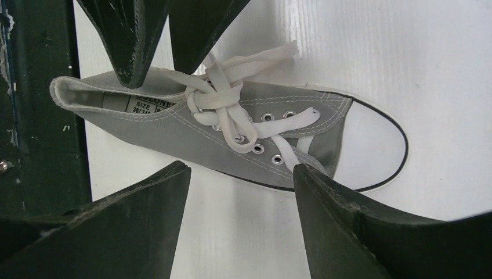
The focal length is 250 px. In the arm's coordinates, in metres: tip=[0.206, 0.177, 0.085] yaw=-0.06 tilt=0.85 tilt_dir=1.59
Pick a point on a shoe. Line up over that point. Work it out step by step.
Shoe: pixel (246, 128)
Where the gripper would land: (244, 161)
Offset right in the picture ≈ 0.004 m
Offset up in the picture ≈ 0.024 m
Picture right, in the arm's axes = (cos(yaw), sin(yaw)) = (cos(-0.06), sin(-0.06)) = (0.998, -0.060)
Picture up, in the arm's axes = (-sin(yaw), cos(yaw)) = (0.060, 0.998)
Move = offset right · picture right + offset up · picture up = 0.004 · (0.998, -0.060) + 0.024 · (0.060, 0.998) = (0.005, 0.024) m
Target = tip + move = (0.206, 0.177) + (0.005, 0.024) = (0.211, 0.201) m
Length of the move = √(0.005² + 0.024²) = 0.025 m
Lined up before the move (within 0.02 m)? 0.025 ≥ 0.02, so no
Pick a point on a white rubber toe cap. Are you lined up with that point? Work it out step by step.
White rubber toe cap: pixel (373, 143)
Where the gripper would land: (244, 161)
Offset right in the picture ≈ 0.090 m
Offset up in the picture ≈ 0.014 m
Picture right, in the arm's axes = (cos(yaw), sin(yaw)) = (cos(-0.06), sin(-0.06)) = (0.998, -0.060)
Picture up, in the arm's axes = (-sin(yaw), cos(yaw)) = (0.060, 0.998)
Move = offset right · picture right + offset up · picture up = 0.090 · (0.998, -0.060) + 0.014 · (0.060, 0.998) = (0.091, 0.009) m
Target = tip + move = (0.206, 0.177) + (0.091, 0.009) = (0.297, 0.186) m
Length of the move = √(0.091² + 0.009²) = 0.091 m
Lined up (within 0.02 m)? 0.091 ≥ 0.02, so no
